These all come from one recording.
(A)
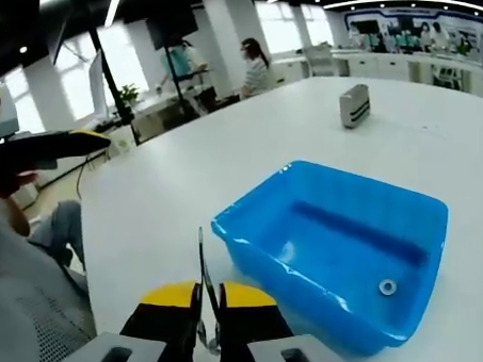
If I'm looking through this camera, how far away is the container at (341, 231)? 7.9 inches
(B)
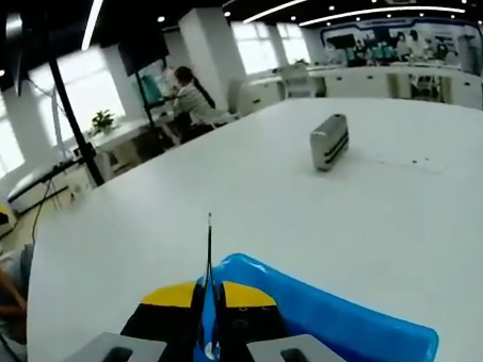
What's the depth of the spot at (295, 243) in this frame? 9.3 inches
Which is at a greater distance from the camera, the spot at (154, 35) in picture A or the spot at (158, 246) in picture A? The spot at (154, 35) in picture A
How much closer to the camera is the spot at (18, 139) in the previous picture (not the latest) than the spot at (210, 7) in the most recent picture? 127.6 inches
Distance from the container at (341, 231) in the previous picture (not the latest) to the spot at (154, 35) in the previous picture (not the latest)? 83.0 inches
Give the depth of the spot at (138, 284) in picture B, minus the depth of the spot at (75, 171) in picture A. -125.3 inches
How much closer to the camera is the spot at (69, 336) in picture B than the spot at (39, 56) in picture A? 88.1 inches
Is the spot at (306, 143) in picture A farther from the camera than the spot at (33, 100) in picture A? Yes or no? No
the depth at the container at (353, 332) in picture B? 4.1 inches
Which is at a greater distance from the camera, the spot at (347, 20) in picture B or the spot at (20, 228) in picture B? The spot at (347, 20) in picture B
